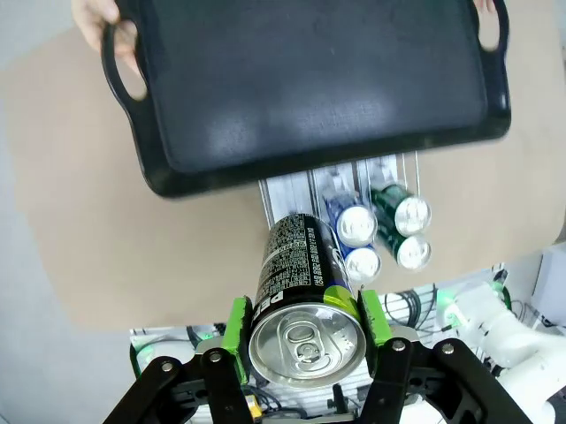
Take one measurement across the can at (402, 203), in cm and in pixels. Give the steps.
Real size ≈ 4.4 cm
Edges: (388, 217), (413, 194)
Size in the image = sqrt((413 - 388)^2 + (217 - 194)^2) = 34 px
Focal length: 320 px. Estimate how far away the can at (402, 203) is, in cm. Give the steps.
Depth = focal length * real size / size in the image = 320 * 4.4 / 34 = 41.4 cm
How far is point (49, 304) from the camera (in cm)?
158.5
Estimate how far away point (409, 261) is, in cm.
40.4
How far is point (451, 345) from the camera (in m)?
0.092
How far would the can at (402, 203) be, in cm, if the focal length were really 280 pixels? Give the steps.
Depth = focal length * real size / size in the image = 280 * 4.4 / 34 = 36.2 cm
